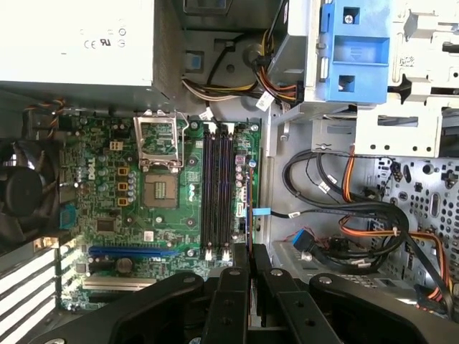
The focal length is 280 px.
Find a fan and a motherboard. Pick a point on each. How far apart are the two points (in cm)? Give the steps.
Fan: at (29, 165), depth ≈ 25.2 cm
Motherboard: at (158, 213), depth ≈ 34.7 cm
Gap in the image plane ≈ 10.8 cm
Depth gap = 34.7 - 25.2 = 9.5 cm
Distance = √(gap in the image plane² + depth gap²) = √(10.8² + 9.5²) = 14.4 cm
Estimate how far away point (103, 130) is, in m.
0.336
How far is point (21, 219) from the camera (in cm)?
24.2
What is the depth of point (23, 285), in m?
0.293
